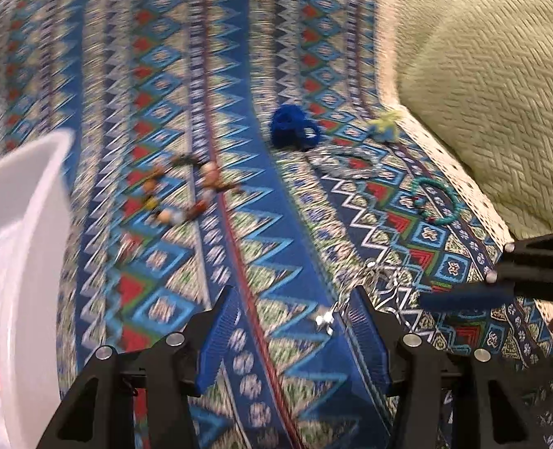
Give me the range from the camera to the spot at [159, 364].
About 2.5 in
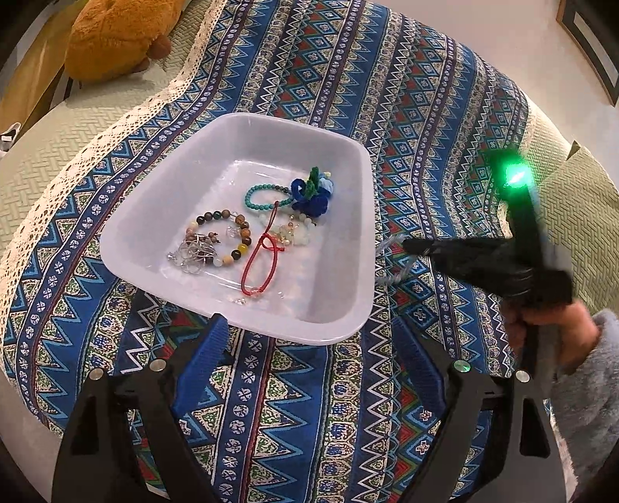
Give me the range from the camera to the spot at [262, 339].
About 7.4 in
